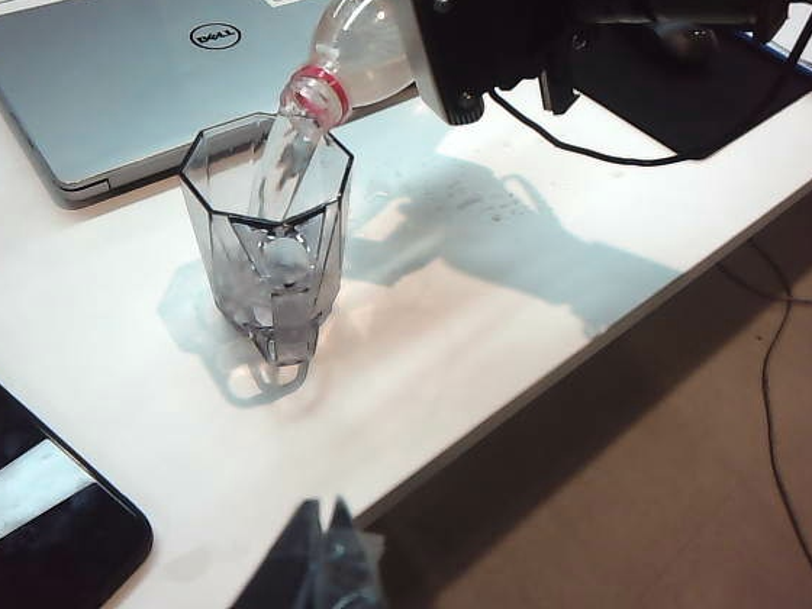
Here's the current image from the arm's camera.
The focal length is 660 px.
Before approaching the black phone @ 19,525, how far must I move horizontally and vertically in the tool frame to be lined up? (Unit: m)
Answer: left: 0.148 meters, down: 0.154 meters
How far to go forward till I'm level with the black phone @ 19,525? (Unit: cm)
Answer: 12.5 centimeters
